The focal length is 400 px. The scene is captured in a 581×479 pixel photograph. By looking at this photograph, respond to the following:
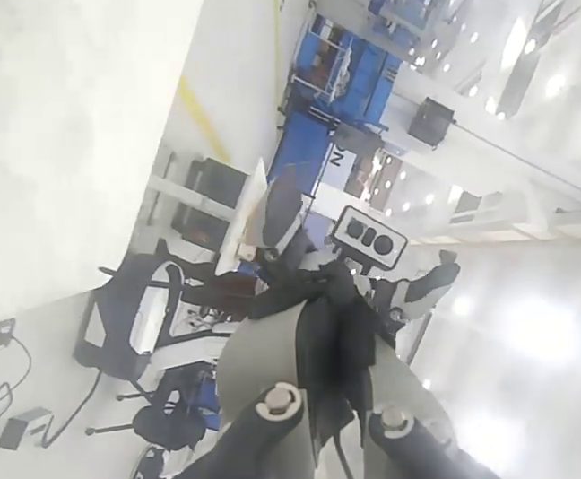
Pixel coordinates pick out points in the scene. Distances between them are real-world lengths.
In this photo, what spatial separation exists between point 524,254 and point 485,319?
118.6 cm

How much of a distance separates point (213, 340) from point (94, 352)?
2.057ft

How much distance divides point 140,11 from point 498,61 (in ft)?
21.615

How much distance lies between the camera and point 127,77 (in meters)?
0.415

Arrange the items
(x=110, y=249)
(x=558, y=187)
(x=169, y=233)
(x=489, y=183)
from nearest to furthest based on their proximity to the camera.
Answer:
(x=110, y=249)
(x=169, y=233)
(x=558, y=187)
(x=489, y=183)

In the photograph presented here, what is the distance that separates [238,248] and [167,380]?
1800 millimetres

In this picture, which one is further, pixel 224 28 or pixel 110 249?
pixel 224 28

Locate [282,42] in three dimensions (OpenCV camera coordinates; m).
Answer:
(-0.019, -1.977, 4.730)

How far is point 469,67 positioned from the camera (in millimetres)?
5917

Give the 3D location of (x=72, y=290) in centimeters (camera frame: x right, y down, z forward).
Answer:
(-21.0, 5.6, 42.5)

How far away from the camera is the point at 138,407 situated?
3.599 metres

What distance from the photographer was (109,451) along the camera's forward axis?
346.4cm

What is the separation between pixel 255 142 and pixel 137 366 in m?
3.377

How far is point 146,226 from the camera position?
2.614 m

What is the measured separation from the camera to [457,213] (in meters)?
6.921

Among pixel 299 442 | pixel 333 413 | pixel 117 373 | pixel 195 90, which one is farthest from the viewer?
pixel 195 90

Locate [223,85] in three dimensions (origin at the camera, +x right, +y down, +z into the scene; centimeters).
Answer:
(-44.2, -105.3, 326.2)

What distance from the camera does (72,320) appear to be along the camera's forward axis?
2.087m

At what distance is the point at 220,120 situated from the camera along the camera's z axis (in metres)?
3.491

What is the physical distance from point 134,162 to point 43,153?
0.510 feet

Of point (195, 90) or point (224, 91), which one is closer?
point (195, 90)

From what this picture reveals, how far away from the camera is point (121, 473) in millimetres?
4052

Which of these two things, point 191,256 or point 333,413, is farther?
point 191,256
